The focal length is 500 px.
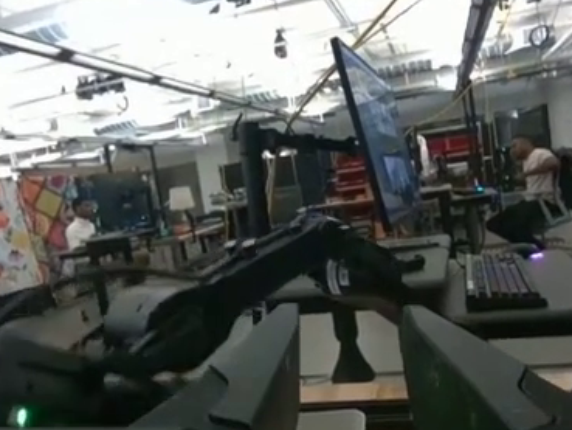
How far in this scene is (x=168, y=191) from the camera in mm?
5290

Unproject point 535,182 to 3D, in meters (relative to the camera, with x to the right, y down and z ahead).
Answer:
(1.945, -0.253, 3.833)

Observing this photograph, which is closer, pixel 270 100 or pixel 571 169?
pixel 571 169

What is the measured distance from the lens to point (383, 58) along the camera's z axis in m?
5.006

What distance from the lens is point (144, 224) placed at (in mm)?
4374

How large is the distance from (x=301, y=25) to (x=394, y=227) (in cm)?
400.7

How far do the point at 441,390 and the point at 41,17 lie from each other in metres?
4.029

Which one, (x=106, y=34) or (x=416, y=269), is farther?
(x=106, y=34)

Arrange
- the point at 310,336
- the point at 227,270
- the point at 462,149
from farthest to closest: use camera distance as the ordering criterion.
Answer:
the point at 462,149, the point at 310,336, the point at 227,270

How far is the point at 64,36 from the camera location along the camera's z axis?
12.387ft

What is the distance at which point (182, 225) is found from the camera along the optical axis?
513.9 centimetres

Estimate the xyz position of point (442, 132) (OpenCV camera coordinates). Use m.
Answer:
(1.490, -0.777, 4.744)

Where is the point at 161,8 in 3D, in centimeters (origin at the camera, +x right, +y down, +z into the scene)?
(-91.9, -153.3, 384.3)

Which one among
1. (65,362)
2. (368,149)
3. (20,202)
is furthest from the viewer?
(20,202)

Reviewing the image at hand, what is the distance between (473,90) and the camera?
4901mm

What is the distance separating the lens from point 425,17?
14.731ft

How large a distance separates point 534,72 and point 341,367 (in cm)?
376.1

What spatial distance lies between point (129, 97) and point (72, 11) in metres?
1.805

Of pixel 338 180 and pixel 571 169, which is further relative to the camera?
pixel 338 180

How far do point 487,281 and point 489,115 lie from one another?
168.10 inches

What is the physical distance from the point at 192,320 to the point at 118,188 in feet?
13.297

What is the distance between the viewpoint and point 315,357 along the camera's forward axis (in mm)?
3279

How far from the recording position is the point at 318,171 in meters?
5.625
